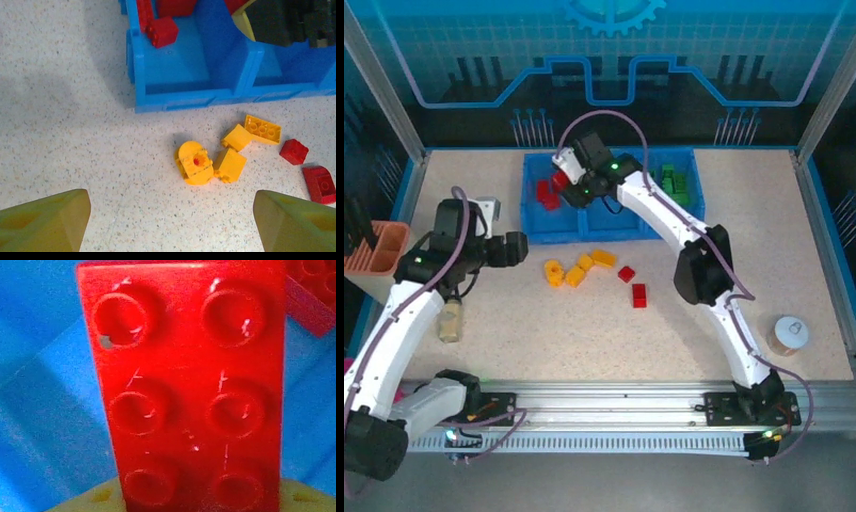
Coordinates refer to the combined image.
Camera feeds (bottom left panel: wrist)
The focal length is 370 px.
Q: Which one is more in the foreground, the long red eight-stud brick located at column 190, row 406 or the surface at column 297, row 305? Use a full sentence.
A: Of the long red eight-stud brick located at column 190, row 406 and the surface at column 297, row 305, the camera is closer to the long red eight-stud brick located at column 190, row 406.
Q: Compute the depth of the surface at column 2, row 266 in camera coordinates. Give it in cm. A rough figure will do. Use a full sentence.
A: From the viewpoint of this photo, the surface at column 2, row 266 is 16 centimeters away.
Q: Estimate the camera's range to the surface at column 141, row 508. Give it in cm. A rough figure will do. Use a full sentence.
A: The picture puts the surface at column 141, row 508 at a depth of 7 centimeters.
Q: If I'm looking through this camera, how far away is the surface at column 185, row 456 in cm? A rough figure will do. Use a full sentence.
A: The surface at column 185, row 456 lies at roughly 7 centimeters from the camera.
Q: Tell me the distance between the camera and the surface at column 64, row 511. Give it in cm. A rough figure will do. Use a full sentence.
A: The camera is separated from the surface at column 64, row 511 by 8 centimeters.
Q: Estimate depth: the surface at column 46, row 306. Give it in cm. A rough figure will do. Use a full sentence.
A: In this image, the depth of the surface at column 46, row 306 is roughly 21 centimeters.
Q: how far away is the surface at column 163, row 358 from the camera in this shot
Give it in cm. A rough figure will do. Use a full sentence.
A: The camera depth at the surface at column 163, row 358 is 6 centimeters.
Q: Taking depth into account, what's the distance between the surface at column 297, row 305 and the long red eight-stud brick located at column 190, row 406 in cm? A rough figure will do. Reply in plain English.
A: Straight-line distance, the surface at column 297, row 305 to the long red eight-stud brick located at column 190, row 406: 17 centimeters.
